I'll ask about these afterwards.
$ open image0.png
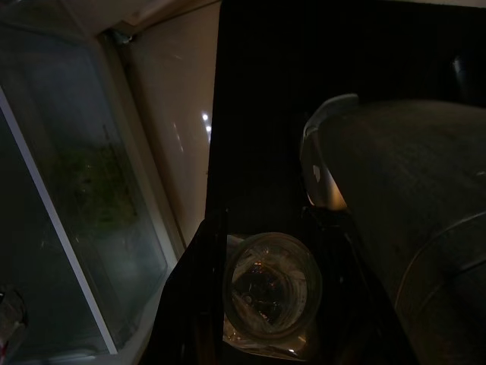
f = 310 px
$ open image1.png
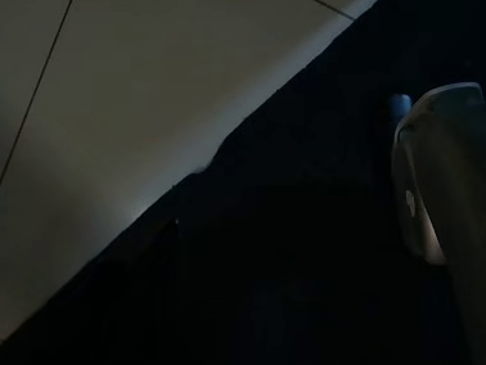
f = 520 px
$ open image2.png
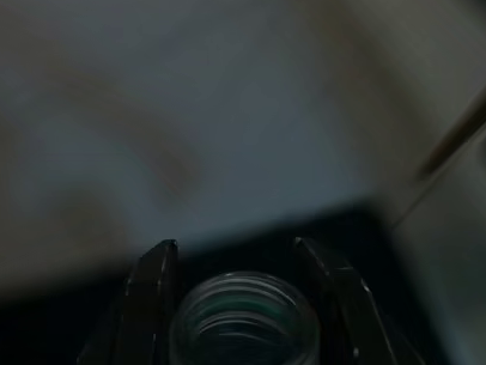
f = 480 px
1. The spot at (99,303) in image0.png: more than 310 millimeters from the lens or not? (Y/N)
Y.
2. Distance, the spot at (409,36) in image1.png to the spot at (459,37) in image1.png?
58 millimeters.
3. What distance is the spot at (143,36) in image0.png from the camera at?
606 millimeters.
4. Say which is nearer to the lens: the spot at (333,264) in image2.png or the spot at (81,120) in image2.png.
The spot at (333,264) in image2.png.
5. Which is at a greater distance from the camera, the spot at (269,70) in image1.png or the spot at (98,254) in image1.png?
The spot at (98,254) in image1.png.
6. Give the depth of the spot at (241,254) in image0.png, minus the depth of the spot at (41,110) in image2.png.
-759 millimeters.
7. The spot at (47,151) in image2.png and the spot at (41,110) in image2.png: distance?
79 millimeters.
